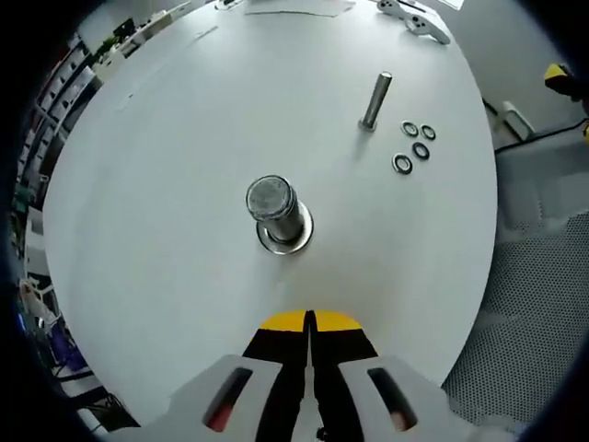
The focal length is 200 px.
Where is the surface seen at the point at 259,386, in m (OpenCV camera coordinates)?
(-0.014, 0.051, 0.044)

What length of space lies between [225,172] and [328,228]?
94 mm

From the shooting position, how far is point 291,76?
0.556 feet

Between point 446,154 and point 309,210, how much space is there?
15.3 cm

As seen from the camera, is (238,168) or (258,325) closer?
(258,325)

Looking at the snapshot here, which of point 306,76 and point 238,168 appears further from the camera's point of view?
point 306,76

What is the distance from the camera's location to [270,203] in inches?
2.76

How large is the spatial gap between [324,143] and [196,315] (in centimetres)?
17.3

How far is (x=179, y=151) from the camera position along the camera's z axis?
152mm

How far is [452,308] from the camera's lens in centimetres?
12.1

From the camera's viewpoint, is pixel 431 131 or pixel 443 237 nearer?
pixel 443 237

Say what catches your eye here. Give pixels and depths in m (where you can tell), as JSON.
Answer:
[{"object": "thinner stud", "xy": [375, 99], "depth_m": 0.117}, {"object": "washer", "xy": [287, 236]}, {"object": "thick upright stud", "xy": [276, 208], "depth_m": 0.070}]

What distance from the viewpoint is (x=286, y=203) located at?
7.1 cm

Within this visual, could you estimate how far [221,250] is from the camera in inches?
5.25

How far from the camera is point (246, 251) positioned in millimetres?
133

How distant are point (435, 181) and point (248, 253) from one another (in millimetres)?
167

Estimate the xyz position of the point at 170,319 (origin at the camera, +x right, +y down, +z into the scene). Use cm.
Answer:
(-11.5, 8.2, 12.1)

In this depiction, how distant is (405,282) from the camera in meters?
0.127
